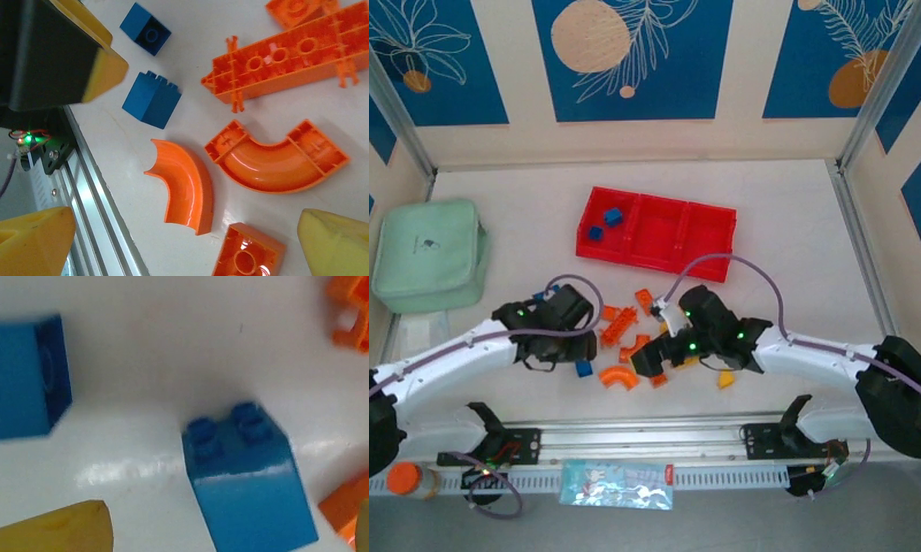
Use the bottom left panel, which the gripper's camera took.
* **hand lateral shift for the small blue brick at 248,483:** 0.5 cm right.
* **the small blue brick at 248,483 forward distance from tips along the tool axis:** 2.8 cm.
